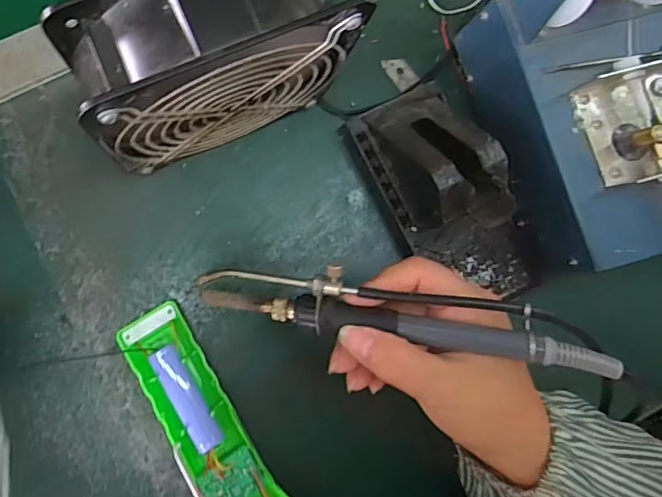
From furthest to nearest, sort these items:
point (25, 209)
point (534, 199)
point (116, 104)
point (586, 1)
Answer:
1. point (534, 199)
2. point (25, 209)
3. point (586, 1)
4. point (116, 104)

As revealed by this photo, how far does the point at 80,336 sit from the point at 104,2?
217 millimetres

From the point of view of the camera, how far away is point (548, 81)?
1.108 feet

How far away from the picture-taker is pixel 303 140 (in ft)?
1.227

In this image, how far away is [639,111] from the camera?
33.8cm

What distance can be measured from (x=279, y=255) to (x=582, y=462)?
20.0 centimetres

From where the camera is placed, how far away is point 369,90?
0.385m

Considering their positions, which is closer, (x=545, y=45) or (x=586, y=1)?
(x=586, y=1)

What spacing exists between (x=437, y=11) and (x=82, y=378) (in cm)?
36.5

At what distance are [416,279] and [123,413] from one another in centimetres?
21.0

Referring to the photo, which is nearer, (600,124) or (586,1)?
(586,1)

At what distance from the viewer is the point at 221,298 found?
0.297 m

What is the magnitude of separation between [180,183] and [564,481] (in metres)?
0.271

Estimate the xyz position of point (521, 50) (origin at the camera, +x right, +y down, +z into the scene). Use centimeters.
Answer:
(11.5, -12.4, 33.4)

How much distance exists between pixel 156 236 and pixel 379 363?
0.175 meters

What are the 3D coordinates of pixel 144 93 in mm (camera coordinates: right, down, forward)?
(-83, -69, 218)

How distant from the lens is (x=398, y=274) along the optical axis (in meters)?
0.278

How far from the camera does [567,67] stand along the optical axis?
33.7cm

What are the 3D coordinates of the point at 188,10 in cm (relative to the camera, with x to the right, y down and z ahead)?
(-6.2, -10.4, 21.4)

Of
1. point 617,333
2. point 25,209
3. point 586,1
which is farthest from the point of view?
point 617,333

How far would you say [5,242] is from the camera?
327 millimetres

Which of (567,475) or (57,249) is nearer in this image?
(567,475)

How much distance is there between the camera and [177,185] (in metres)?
0.353
